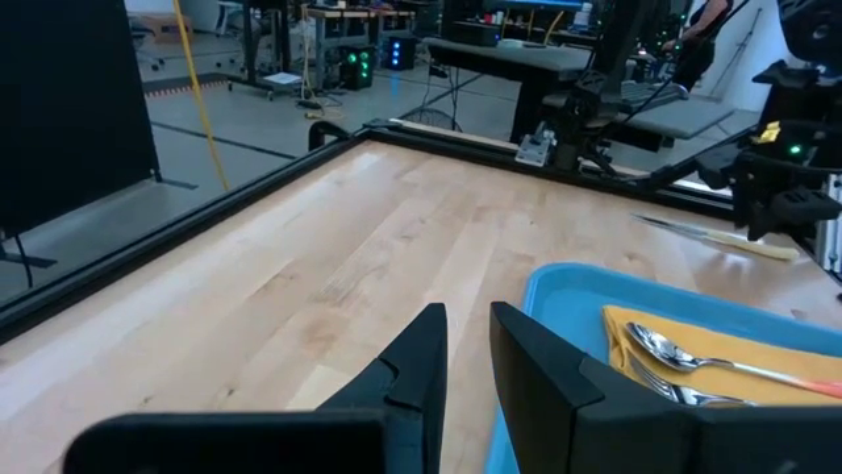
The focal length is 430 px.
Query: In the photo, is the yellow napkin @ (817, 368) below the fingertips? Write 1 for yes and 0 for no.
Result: 1
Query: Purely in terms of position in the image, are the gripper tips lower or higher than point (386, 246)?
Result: lower
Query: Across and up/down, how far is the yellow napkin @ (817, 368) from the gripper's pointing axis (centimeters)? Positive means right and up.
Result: [33.6, -17.6]
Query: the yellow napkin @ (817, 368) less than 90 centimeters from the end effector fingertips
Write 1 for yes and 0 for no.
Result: 1
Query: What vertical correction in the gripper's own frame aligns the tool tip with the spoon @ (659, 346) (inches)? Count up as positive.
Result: -6.1
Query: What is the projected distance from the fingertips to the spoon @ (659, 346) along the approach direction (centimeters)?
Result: 21.8
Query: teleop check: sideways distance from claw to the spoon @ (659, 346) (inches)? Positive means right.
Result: 7.6
